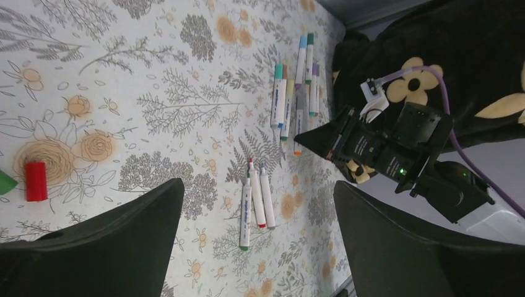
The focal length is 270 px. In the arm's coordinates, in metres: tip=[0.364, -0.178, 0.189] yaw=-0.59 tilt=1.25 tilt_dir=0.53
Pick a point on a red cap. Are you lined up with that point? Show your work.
Red cap: at (36, 182)
Where the gripper would land if it went straight down: (114, 187)
Offset right in the picture ≈ -0.062 m
Offset up in the picture ≈ 0.003 m
Picture right, in the arm's axes = (cos(yaw), sin(yaw)) = (cos(-0.59), sin(-0.59)) = (0.831, -0.556)
Picture up, in the arm's axes = (-sin(yaw), cos(yaw)) = (0.556, 0.831)
Move = offset right · picture right + offset up · picture up = -0.062 · (0.831, -0.556) + 0.003 · (0.556, 0.831) = (-0.050, 0.037) m
Target = tip + move = (0.364, -0.178) + (-0.050, 0.037) = (0.314, -0.141) m
Distance to move = √((-0.050)² + 0.037²) = 0.062 m
Lined up (within 0.02 m)? 0.062 ≥ 0.02, so no
